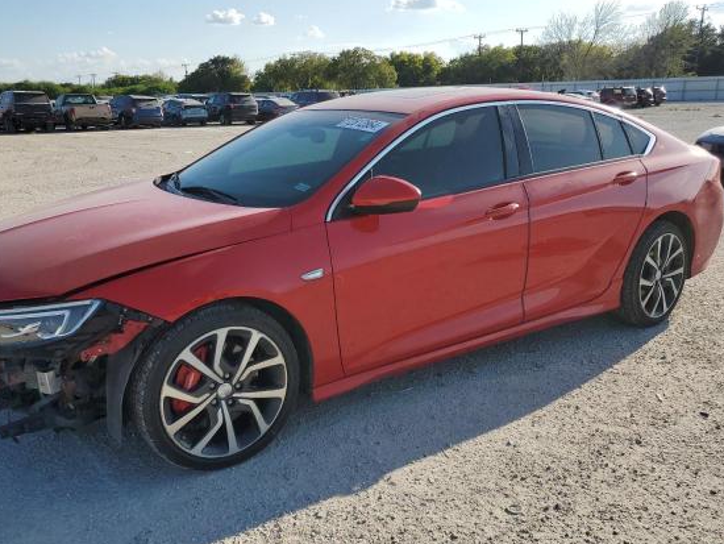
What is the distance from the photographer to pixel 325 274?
3121 mm

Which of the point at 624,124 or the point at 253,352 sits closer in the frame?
the point at 253,352

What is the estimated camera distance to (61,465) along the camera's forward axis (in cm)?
309

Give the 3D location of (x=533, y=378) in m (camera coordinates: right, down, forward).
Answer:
(0.99, 0.61, 3.96)

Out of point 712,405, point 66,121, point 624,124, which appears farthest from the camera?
point 66,121

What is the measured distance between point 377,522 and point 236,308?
1048mm

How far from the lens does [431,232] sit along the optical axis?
3.43 metres

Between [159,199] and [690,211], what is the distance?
343 centimetres

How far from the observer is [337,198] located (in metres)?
3.24

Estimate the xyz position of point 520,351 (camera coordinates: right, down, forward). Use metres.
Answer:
(1.00, 0.50, 4.36)

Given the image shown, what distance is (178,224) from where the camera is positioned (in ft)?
10.0

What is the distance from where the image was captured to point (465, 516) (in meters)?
2.73

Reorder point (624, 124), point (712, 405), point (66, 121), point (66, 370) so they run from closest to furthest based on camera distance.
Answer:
1. point (66, 370)
2. point (712, 405)
3. point (624, 124)
4. point (66, 121)

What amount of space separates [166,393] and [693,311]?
152 inches

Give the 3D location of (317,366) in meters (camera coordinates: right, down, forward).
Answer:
(-0.21, 0.45, 3.22)

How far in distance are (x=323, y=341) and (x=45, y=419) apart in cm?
122

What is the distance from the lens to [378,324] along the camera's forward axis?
3338mm

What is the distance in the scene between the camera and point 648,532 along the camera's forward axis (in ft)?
8.63

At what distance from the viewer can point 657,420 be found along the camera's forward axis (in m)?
3.47

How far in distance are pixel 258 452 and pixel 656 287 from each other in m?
2.91

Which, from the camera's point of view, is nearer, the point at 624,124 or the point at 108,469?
the point at 108,469

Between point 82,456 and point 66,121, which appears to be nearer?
point 82,456

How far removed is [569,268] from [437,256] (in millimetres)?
1046
